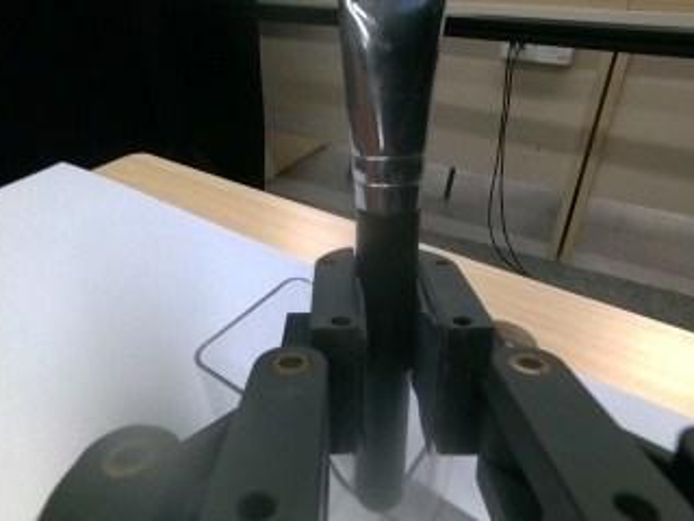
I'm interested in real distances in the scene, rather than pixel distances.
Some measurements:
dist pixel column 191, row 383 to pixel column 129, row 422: 1.6 inches
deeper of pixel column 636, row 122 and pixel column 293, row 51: pixel column 293, row 51
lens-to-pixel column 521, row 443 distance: 2.3 inches
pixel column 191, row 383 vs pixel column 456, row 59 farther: pixel column 456, row 59
